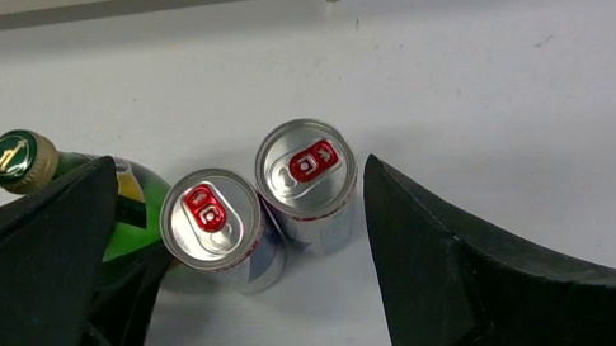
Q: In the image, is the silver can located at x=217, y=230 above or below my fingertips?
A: below
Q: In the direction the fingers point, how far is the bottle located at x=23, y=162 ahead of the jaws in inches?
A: 1.6 inches
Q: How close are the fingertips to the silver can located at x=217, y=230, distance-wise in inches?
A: 4.1 inches
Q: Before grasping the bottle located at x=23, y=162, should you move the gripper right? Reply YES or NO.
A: NO
